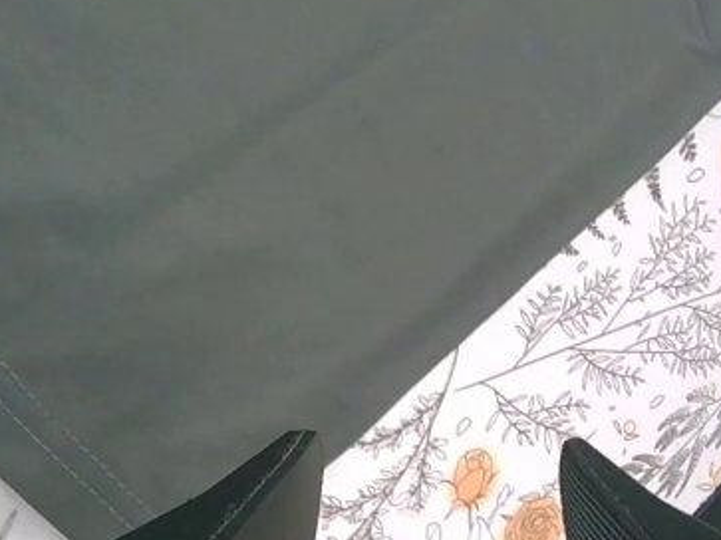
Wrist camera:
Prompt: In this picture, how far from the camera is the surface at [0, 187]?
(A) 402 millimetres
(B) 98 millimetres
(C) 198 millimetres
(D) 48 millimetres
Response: C

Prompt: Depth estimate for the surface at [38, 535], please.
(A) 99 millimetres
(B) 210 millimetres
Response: B

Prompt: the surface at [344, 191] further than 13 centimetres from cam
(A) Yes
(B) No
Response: A

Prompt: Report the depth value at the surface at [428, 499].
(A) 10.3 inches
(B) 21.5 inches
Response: A

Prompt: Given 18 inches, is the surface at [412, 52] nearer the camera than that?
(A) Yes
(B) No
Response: A

